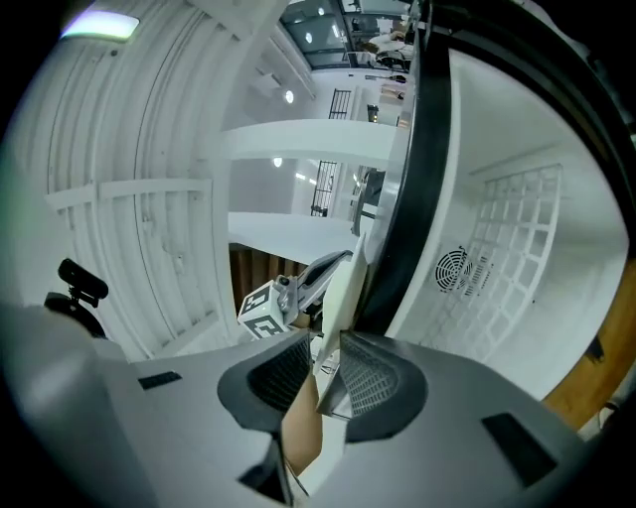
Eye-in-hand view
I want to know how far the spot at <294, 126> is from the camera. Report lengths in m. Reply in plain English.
In camera coordinates, the spot at <294, 126> has a depth of 0.815 m.

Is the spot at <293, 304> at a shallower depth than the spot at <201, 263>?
Yes

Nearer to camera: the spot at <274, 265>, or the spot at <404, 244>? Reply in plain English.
Out of the spot at <274, 265> and the spot at <404, 244>, closest to the camera is the spot at <404, 244>.

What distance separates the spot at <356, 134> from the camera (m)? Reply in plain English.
From the lens, the spot at <356, 134> is about 0.717 m away.

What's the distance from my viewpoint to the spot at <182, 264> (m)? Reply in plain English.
The spot at <182, 264> sits 1.378 m from the camera.

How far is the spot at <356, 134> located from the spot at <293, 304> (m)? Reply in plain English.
The vector from the spot at <356, 134> to the spot at <293, 304> has a length of 0.968 m.

